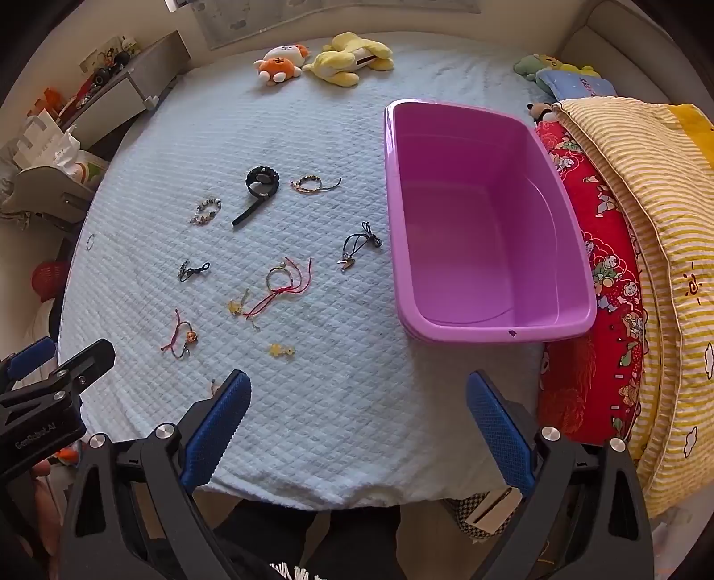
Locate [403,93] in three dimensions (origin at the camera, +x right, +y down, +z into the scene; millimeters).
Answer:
(120, -572, 571)

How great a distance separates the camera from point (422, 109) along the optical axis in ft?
1.085

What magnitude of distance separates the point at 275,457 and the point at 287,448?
28 mm

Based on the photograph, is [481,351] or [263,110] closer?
[481,351]

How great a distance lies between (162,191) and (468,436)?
33.64 inches

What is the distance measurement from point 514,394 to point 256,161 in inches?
27.18

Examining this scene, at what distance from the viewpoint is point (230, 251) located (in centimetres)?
46.7

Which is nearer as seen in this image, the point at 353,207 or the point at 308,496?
the point at 308,496

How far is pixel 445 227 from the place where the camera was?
465 mm

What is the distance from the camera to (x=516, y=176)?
14.92 inches

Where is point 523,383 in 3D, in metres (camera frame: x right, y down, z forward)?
(0.276, 0.131, 0.388)

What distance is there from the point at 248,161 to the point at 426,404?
2.001 ft

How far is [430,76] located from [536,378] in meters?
0.846

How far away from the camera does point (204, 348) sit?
1.390 ft

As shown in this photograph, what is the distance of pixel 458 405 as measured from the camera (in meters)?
0.388

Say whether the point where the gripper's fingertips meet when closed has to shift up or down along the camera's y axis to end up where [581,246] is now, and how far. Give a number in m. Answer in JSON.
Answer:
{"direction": "up", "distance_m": 0.111}

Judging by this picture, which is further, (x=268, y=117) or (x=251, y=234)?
(x=268, y=117)

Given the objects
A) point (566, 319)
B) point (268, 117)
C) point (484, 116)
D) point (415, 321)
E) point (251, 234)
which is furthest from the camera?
point (268, 117)

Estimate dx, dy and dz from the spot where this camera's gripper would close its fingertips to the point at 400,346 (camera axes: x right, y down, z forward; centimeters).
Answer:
(6.3, 2.8, 28.8)

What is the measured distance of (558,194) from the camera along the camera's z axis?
28.5 cm

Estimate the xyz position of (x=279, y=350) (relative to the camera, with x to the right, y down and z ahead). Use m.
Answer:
(-0.127, 0.073, 0.421)

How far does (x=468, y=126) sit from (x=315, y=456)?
1.902ft

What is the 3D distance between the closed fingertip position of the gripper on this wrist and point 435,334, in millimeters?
129

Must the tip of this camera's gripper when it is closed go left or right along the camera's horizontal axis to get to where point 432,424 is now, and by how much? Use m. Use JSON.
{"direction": "right", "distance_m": 0.111}

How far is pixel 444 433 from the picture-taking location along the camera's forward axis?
1.237 ft

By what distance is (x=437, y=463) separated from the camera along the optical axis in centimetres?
36.4

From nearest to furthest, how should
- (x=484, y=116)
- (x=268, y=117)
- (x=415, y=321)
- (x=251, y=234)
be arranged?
(x=415, y=321) < (x=484, y=116) < (x=251, y=234) < (x=268, y=117)
